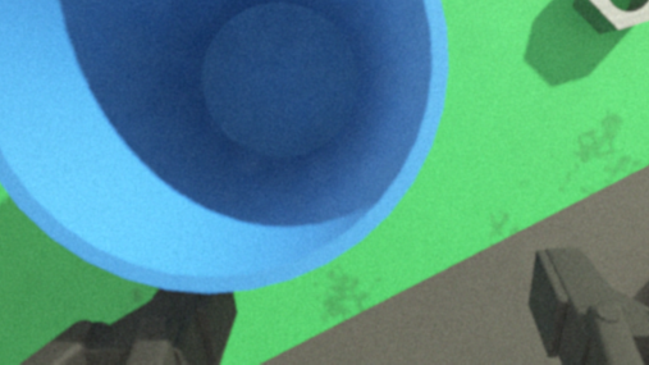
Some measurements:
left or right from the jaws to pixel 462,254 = right
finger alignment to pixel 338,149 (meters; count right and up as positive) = -0.013, 0.021
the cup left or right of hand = left
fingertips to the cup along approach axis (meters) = 0.063
